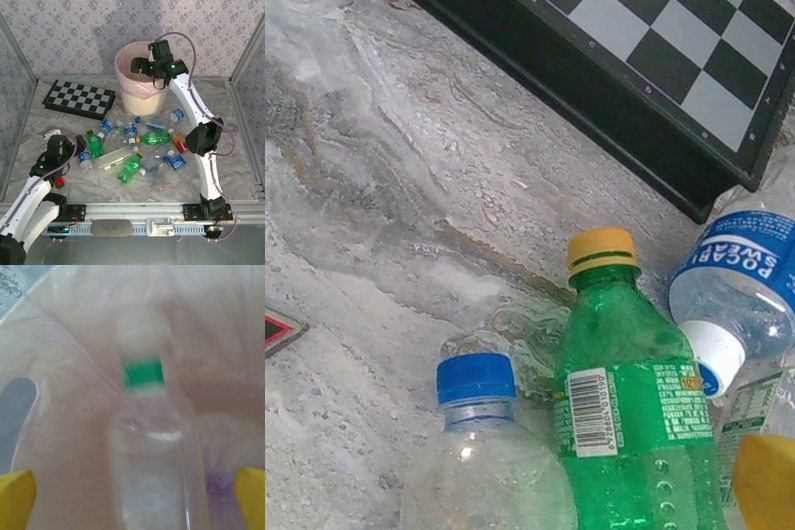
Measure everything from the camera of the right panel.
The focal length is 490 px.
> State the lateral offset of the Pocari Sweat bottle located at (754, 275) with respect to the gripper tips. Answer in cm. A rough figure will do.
12cm to the right
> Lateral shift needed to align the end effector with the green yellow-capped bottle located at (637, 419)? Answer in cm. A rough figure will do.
5cm to the right
